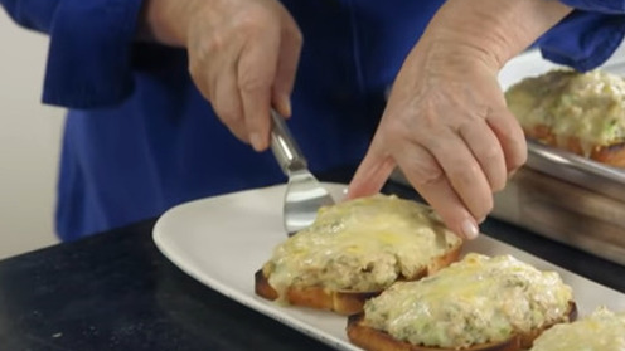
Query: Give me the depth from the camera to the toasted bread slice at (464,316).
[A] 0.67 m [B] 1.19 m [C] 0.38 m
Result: [B]
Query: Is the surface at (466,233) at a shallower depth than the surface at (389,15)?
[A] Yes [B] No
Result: [A]
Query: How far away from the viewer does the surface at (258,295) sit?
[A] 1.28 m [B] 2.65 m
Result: [A]
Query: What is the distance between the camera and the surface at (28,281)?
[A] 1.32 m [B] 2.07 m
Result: [A]
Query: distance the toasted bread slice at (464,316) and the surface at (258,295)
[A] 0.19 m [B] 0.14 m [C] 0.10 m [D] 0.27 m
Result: [B]
